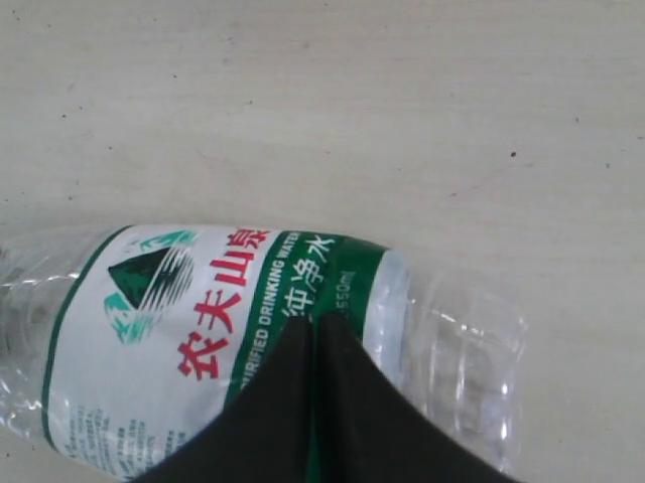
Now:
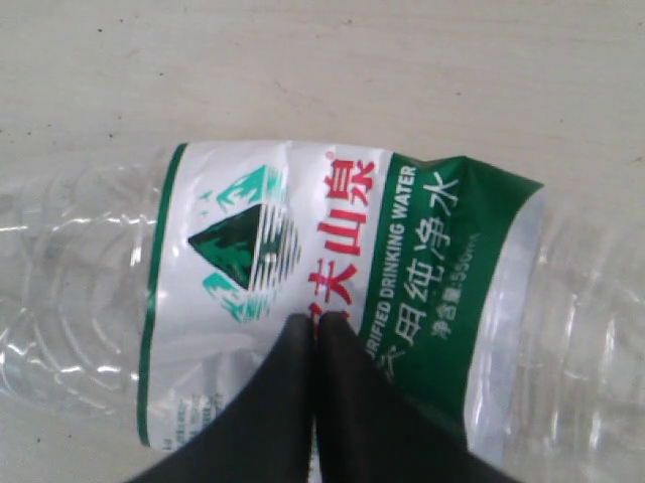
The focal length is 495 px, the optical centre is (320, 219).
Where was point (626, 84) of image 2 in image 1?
[436, 141]
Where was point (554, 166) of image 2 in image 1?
[391, 204]
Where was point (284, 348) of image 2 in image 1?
on the gripper
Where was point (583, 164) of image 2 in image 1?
[410, 201]
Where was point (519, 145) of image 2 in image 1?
[367, 190]
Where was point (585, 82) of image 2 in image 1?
[409, 141]
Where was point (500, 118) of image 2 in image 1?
[353, 170]
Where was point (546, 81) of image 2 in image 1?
[383, 141]
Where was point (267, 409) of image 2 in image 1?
on the gripper
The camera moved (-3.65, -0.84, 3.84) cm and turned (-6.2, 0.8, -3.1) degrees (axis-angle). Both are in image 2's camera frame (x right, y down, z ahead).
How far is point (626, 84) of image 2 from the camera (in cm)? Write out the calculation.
In image 1: (436, 141)
Lens distortion: small
With the camera's turn undone = (436, 141) rotated by (6.2, -0.8, 3.1) degrees = (437, 92)
Parallax in x = 437 - 626 = -189 px
Pixels from centre = 437 - 320 = 117 px
Depth = (focal length * move right - pixels from centre * move ahead) / parallax = (495 * (-3.65) - 117 * 3.84) / (-189) = (-1806.75 - 449.28) / (-189) = -2256.03 / (-189) = 11.9 cm
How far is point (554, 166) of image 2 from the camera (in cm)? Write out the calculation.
In image 1: (391, 204)
Lens distortion: small
With the camera's turn undone = (391, 204) rotated by (6.2, -0.8, 3.1) degrees = (387, 154)
Parallax in x = 387 - 554 = -167 px
Pixels from centre = 387 - 320 = 67 px
Depth = (focal length * move right - pixels from centre * move ahead) / parallax = (495 * (-3.65) - 67 * 3.84) / (-167) = (-1806.75 - 257.28) / (-167) = -2064.03 / (-167) = 12.4 cm
